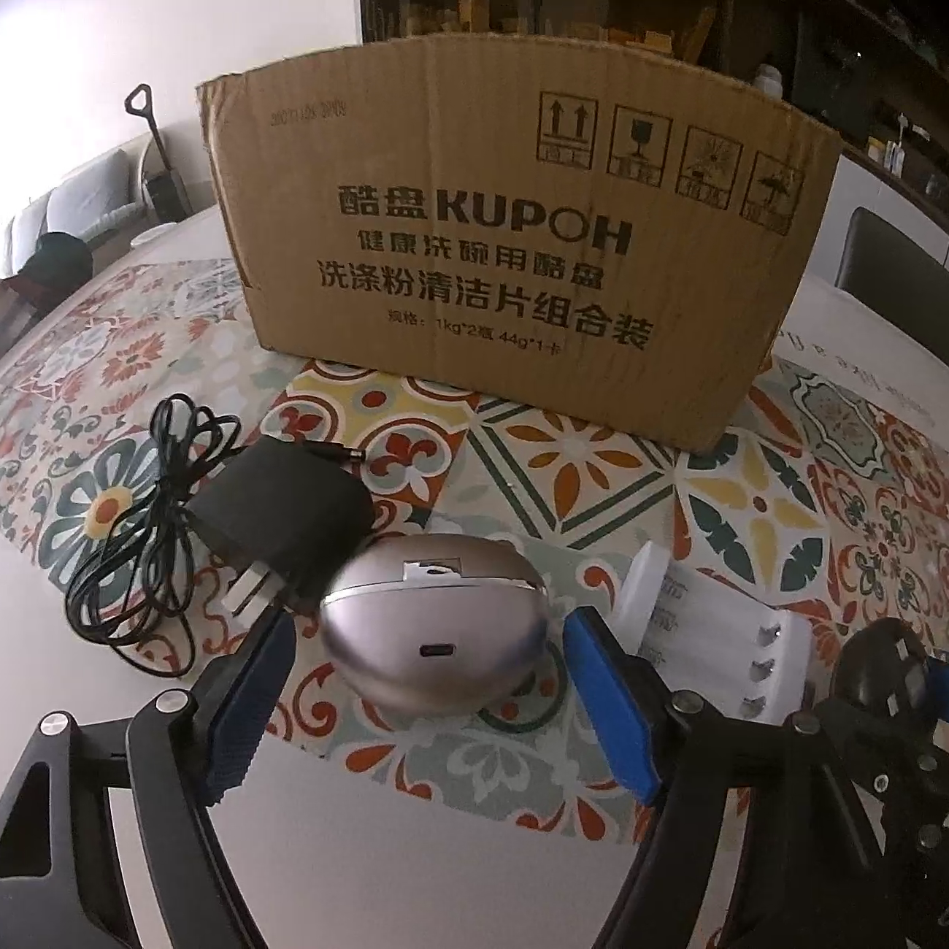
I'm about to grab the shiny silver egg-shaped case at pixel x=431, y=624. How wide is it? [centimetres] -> 6.0
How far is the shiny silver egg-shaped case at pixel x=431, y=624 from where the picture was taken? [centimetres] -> 10.7
